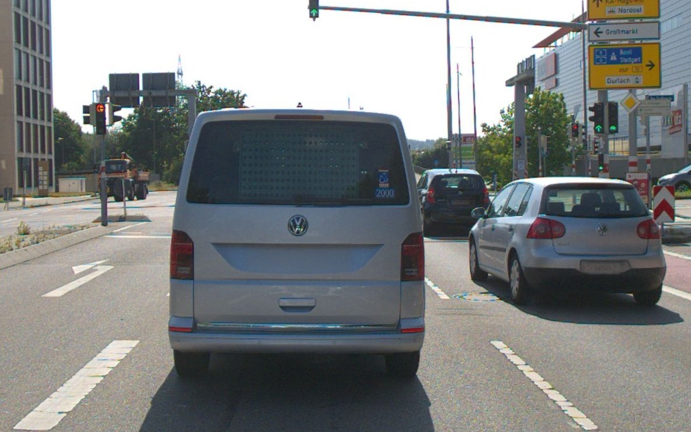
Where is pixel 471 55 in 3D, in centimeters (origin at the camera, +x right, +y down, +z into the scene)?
(983, -1196, 7342)

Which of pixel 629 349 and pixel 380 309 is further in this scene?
pixel 629 349

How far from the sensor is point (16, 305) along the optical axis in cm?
1085

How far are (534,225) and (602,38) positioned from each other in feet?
54.1

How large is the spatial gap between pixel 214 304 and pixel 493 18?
21.1m

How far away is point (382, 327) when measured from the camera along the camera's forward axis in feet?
20.5

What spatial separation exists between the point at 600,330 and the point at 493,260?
3396mm

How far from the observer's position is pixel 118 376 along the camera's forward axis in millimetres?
7073

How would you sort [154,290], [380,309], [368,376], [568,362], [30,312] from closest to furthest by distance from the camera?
[380,309]
[368,376]
[568,362]
[30,312]
[154,290]

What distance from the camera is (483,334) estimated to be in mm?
9027

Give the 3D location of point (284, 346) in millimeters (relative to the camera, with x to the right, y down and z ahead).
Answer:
(-394, 803, 6131)

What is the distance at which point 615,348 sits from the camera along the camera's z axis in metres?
8.30

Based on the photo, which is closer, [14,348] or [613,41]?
[14,348]

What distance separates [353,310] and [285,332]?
1.54 feet

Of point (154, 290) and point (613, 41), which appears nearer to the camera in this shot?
point (154, 290)

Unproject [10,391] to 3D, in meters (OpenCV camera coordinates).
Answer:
(-2.36, 1.17, 6.66)

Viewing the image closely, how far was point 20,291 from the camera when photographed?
12043mm

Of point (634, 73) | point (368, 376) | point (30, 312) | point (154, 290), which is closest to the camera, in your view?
point (368, 376)

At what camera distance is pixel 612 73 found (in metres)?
25.9

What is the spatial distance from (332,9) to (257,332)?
809 inches

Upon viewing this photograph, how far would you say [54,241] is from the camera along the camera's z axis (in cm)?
1812

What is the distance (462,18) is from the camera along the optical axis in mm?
25960

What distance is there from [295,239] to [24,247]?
11.6 metres
